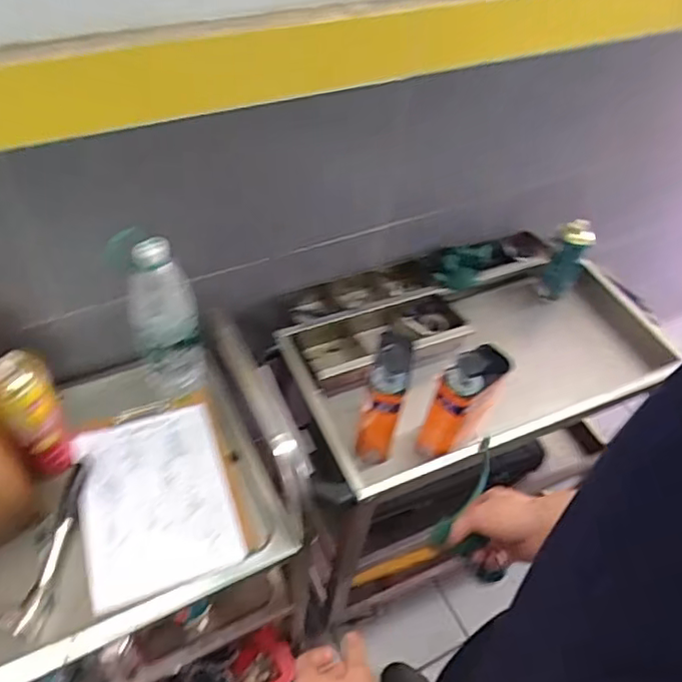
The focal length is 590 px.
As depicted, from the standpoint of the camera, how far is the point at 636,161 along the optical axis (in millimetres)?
1484

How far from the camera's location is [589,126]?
4.261 feet

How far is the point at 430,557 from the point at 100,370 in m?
0.904

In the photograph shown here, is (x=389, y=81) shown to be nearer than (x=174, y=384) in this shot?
Yes

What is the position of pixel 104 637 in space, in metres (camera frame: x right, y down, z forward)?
(-0.321, 0.402, 0.809)

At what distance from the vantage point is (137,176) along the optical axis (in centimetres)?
85.8

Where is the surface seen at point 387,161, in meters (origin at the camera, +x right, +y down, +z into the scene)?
(0.084, -0.328, 1.085)

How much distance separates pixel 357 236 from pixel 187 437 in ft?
1.617

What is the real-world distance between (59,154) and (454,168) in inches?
28.65

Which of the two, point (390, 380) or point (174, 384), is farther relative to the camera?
point (174, 384)

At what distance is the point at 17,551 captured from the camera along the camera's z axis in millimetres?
874

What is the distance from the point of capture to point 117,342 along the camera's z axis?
105.7 cm

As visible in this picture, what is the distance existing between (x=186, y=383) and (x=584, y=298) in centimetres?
81.6

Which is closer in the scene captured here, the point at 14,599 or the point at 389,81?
the point at 14,599

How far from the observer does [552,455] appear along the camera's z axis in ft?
4.337

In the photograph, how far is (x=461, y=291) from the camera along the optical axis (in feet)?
4.025

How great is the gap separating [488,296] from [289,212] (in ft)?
1.507

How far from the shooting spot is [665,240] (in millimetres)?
1949

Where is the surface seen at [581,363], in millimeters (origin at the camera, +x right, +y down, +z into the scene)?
(489, 45, 1206)

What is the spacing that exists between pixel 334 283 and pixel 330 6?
532 mm

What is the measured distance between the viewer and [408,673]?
57.36 inches

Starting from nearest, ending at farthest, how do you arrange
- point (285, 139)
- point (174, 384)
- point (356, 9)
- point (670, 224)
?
point (356, 9) → point (285, 139) → point (174, 384) → point (670, 224)

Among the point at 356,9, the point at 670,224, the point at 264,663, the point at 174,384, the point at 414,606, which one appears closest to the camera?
the point at 356,9
